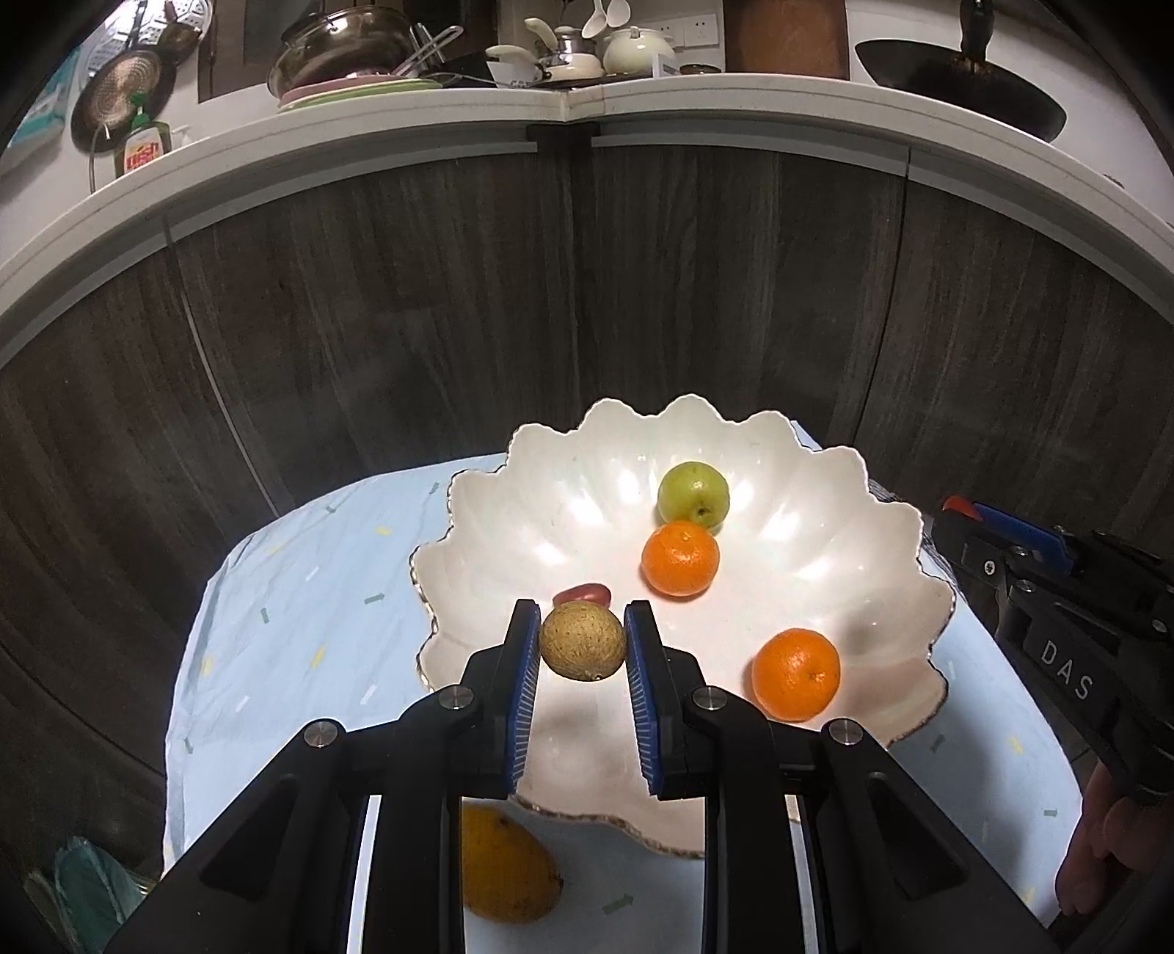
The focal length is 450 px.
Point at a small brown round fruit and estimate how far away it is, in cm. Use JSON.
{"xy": [580, 641], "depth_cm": 10.6}
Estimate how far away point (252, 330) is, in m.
0.290
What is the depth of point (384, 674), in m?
0.232
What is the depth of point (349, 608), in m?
0.266
